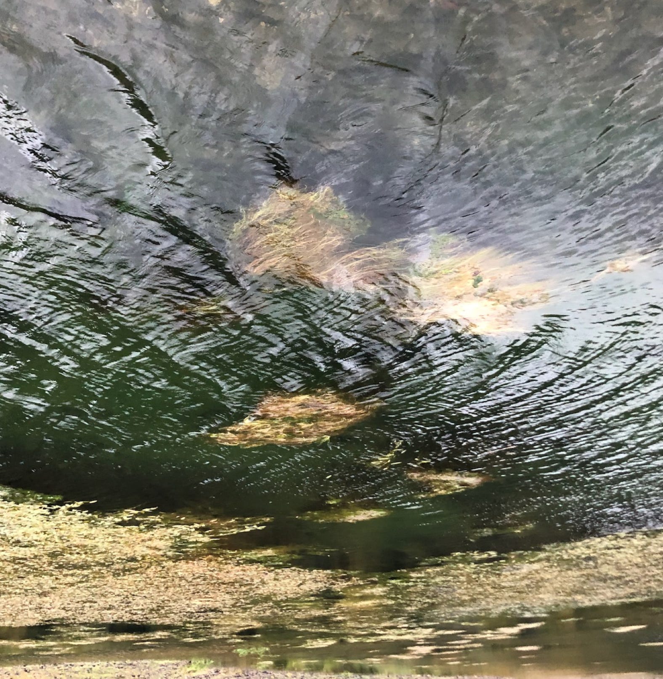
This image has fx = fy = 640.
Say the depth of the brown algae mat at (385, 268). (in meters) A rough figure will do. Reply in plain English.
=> Around 3.0 meters.
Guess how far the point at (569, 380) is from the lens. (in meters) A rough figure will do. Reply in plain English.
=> Depth: 3.5 meters.
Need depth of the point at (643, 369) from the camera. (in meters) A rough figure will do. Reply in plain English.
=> Maybe 3.5 meters.
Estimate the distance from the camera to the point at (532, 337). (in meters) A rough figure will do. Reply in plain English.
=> About 3.3 meters from the camera.
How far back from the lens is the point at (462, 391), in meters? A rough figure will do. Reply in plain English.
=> Approximately 3.6 meters.
